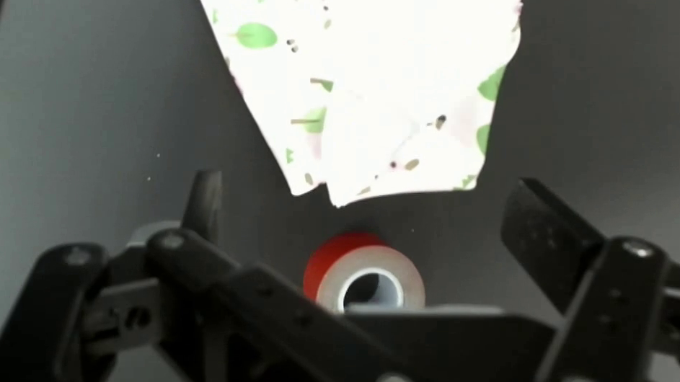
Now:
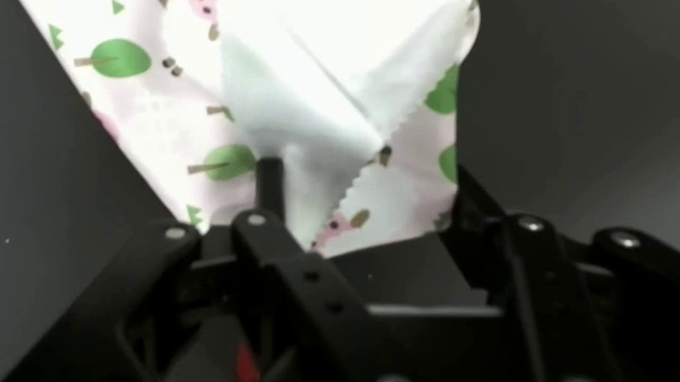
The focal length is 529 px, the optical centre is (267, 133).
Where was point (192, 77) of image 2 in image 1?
[304, 54]
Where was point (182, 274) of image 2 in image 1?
on the gripper
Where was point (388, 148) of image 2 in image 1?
[443, 116]
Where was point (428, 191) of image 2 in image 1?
[465, 155]
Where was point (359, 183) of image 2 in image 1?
[417, 137]
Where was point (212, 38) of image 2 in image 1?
[326, 27]
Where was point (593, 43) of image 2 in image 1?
[619, 73]
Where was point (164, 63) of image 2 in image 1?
[288, 41]
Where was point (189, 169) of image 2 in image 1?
[292, 121]
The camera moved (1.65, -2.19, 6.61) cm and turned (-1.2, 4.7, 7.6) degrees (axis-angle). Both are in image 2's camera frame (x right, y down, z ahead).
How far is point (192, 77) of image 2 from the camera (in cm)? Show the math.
Match in image 1: (304, 54)
Lens distortion: small
With the camera's turn undone = (304, 54) rotated by (1.2, -4.7, -7.6) degrees = (249, 41)
Shift in x = 249 - 192 = 57 px
Pixels from centre = 249 - 267 = -18 px
Depth = (focal length * move right - pixels from centre * move ahead) / shift = (529 * 1.65 - (-18) * 6.61) / 57 = (872.85 - (-118.98)) / 57 = 991.83 / 57 = 17.4 cm
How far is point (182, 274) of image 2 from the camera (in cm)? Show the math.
Match in image 1: it moves with the camera, so can't triangulate
Depth by eye ~ 10.8 cm
